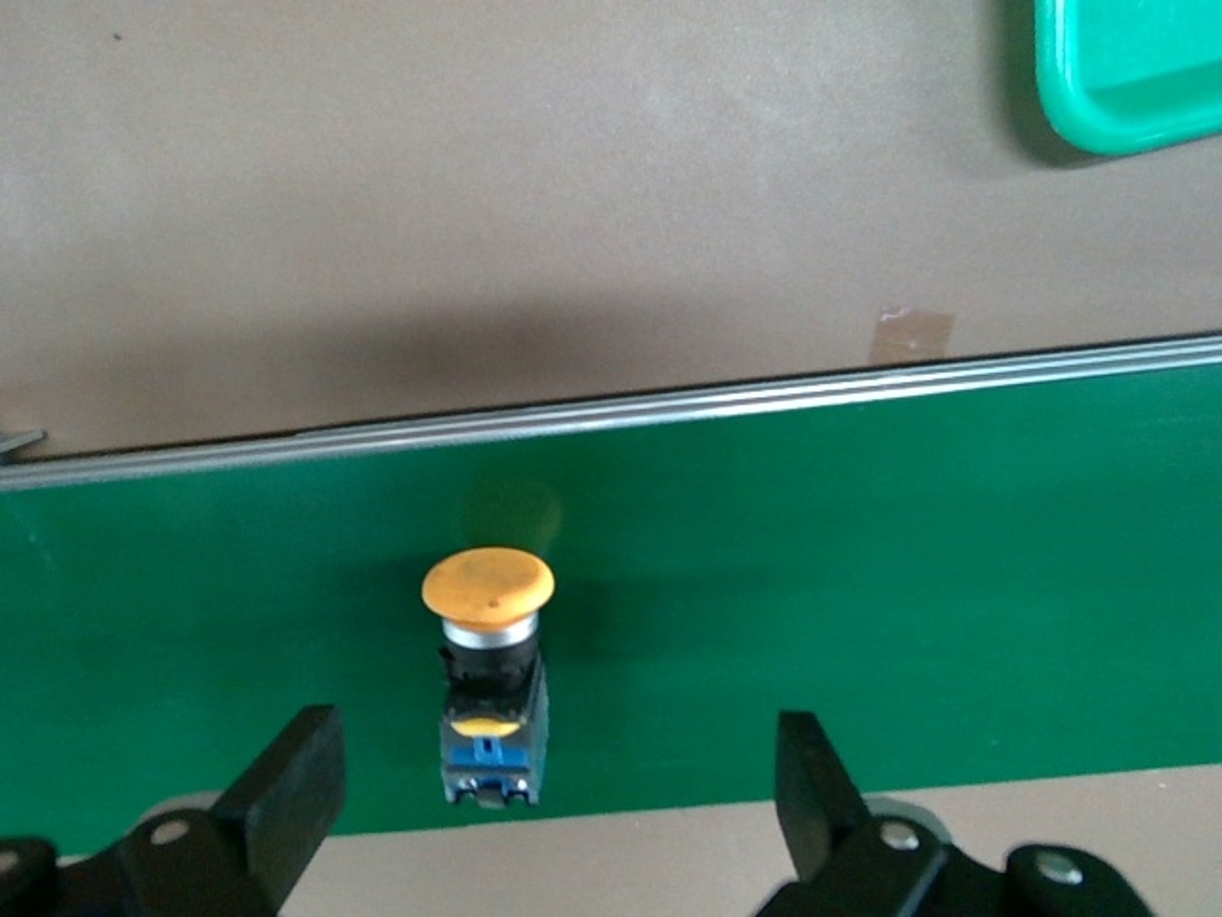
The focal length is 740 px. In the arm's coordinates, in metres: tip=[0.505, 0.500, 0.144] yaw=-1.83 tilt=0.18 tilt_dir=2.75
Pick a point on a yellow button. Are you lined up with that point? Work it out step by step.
Yellow button: pixel (485, 587)
Where the gripper would land: (585, 572)
Offset right in the image: about -0.028 m
Offset up in the image: about 0.004 m
Image right, in the arm's axes = (cos(yaw), sin(yaw)) = (cos(-1.83), sin(-1.83)) = (-0.256, -0.967)
Image up, in the arm's axes = (-sin(yaw), cos(yaw)) = (0.967, -0.256)
Move = offset right * image right + offset up * image up = -0.028 * (-0.256, -0.967) + 0.004 * (0.967, -0.256) = (0.011, 0.026) m
Target = tip + move = (0.505, 0.500) + (0.011, 0.026) = (0.516, 0.526) m
Distance to move = sqrt(0.011^2 + 0.026^2) = 0.028 m
Lined up (within 0.02 m)? 0.028 >= 0.02, so no
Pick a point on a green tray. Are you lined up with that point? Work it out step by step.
Green tray: pixel (1127, 67)
Where the gripper would land: (585, 572)
Offset right in the image: about 0.186 m
Offset up in the image: about 0.159 m
Image right, in the arm's axes = (cos(yaw), sin(yaw)) = (cos(-1.83), sin(-1.83)) = (-0.256, -0.967)
Image up, in the arm's axes = (-sin(yaw), cos(yaw)) = (0.967, -0.256)
Move = offset right * image right + offset up * image up = 0.186 * (-0.256, -0.967) + 0.159 * (0.967, -0.256) = (0.106, -0.221) m
Target = tip + move = (0.505, 0.500) + (0.106, -0.221) = (0.611, 0.279) m
Distance to move = sqrt(0.106^2 + (-0.221)^2) = 0.245 m
Lined up (within 0.02 m)? 0.245 >= 0.02, so no
